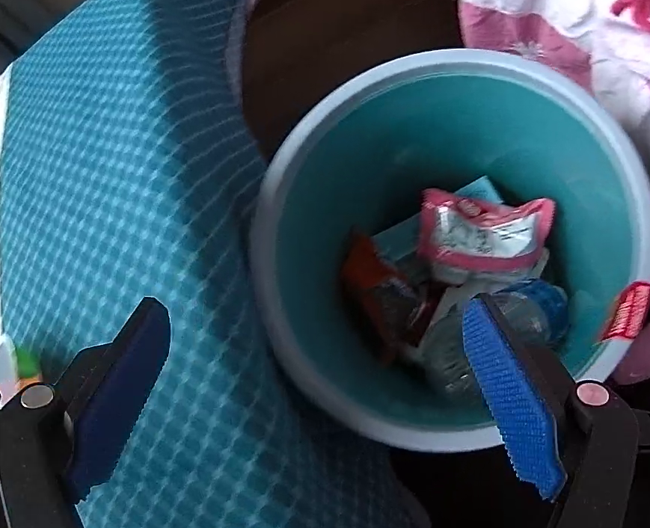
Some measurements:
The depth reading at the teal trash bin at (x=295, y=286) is 30.1 centimetres.
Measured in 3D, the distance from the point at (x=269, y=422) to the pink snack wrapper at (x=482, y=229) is 23.1 centimetres.
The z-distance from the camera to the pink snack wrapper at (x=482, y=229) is 34.8 centimetres.
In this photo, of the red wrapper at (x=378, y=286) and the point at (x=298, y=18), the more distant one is the point at (x=298, y=18).
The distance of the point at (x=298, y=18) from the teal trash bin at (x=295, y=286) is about 85.1 centimetres.
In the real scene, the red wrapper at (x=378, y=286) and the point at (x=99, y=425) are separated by 28.1 centimetres, point to point.
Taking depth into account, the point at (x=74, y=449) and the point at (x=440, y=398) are 26.2 centimetres apart.
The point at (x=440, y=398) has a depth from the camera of 29.5 centimetres.
